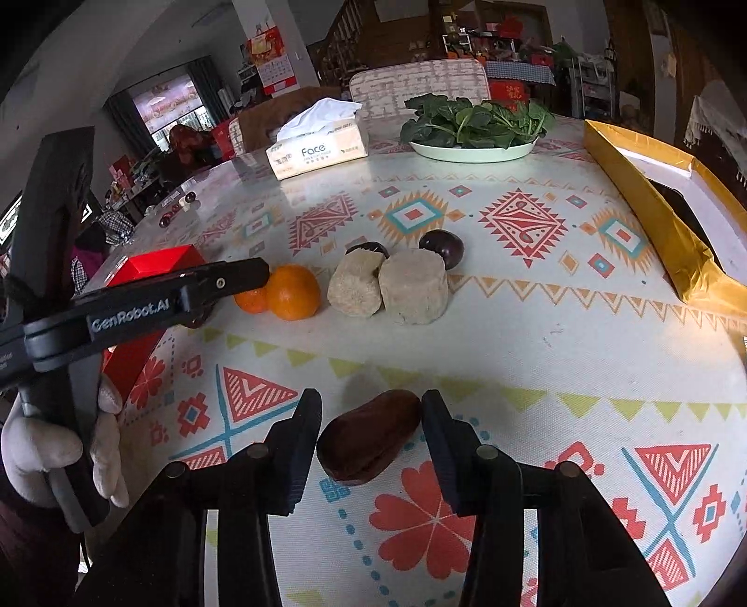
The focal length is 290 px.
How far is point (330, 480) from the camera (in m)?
0.117
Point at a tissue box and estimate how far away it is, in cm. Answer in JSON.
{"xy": [343, 140], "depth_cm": 32.8}
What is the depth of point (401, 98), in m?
0.644
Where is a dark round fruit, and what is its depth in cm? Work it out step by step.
Position in the image: (444, 243)
Edges: (426, 232), (460, 260)
Apparent span = √((460 − 426)² + (260 − 232)²) = 44 px
Physical span ≈ 2.7 cm
Depth = focal length × physical span / apparent span = 290 × 2.7 / 44 = 17.8 cm
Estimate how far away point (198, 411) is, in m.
0.161
